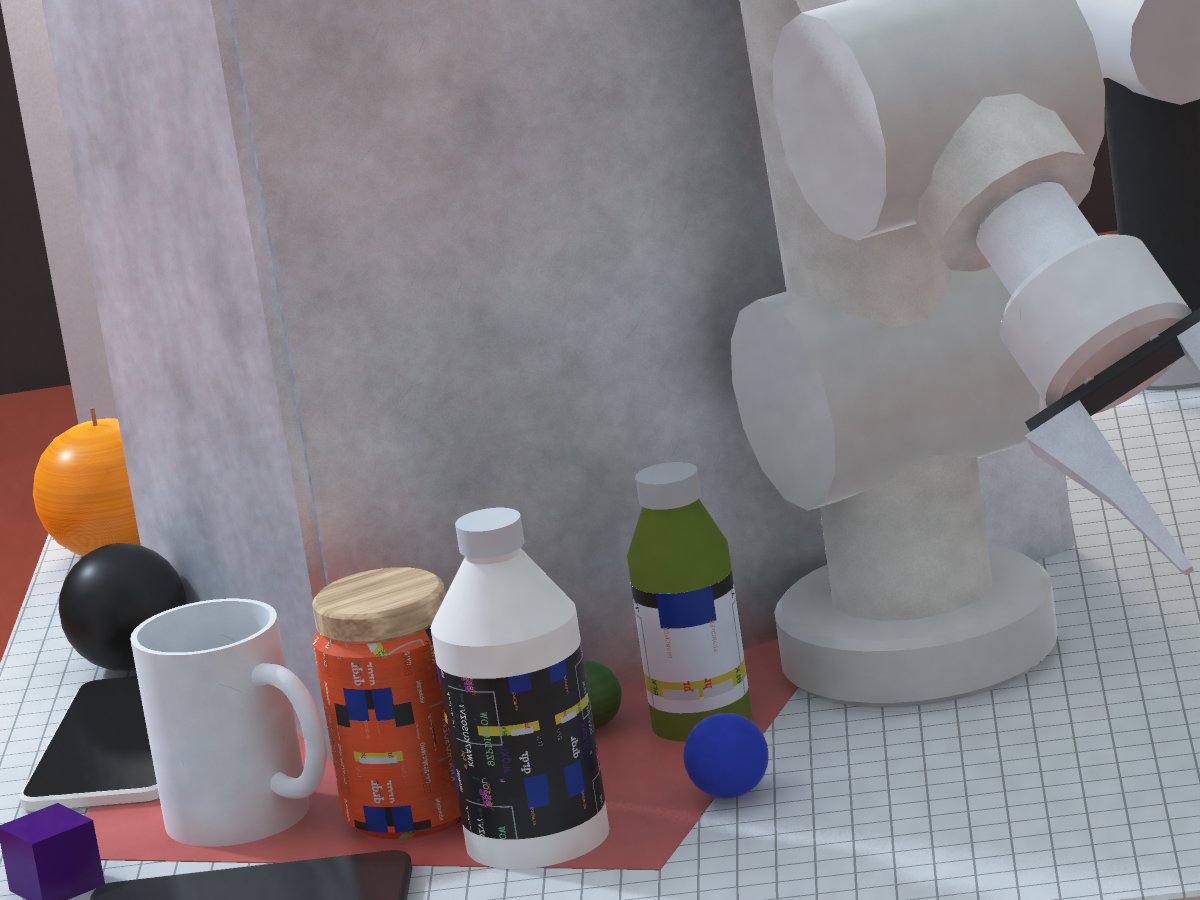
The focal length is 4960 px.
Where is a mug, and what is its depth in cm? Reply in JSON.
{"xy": [226, 722], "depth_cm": 233.2}
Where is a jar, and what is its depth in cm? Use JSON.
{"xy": [385, 702], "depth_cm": 230.1}
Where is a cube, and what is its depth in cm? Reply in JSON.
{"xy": [51, 854], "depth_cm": 230.9}
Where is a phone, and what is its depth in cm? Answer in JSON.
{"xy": [96, 752], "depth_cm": 246.6}
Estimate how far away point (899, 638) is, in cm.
238.6
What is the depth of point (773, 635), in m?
2.503
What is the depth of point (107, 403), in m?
3.771
